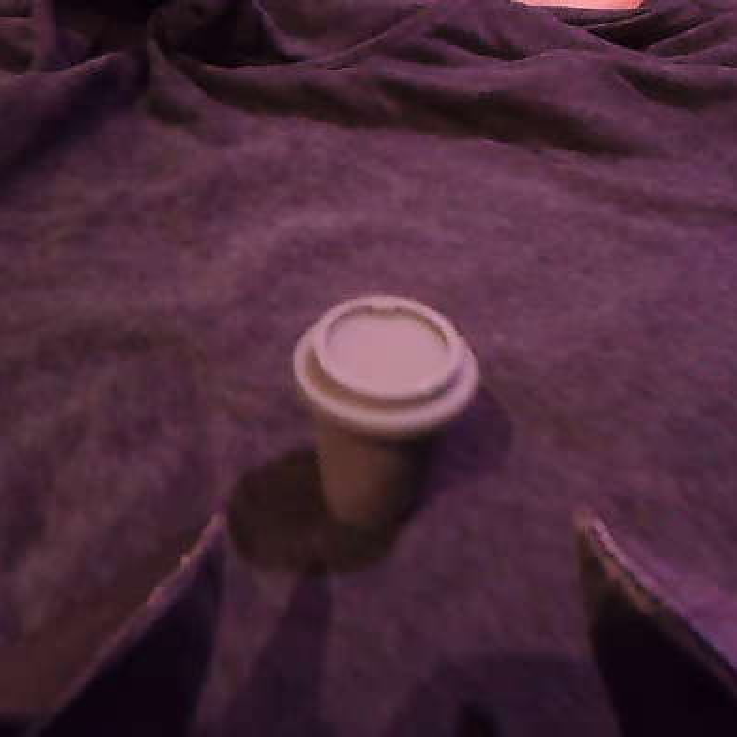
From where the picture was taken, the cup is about 16.1 cm away.
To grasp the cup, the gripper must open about 3.1 cm.
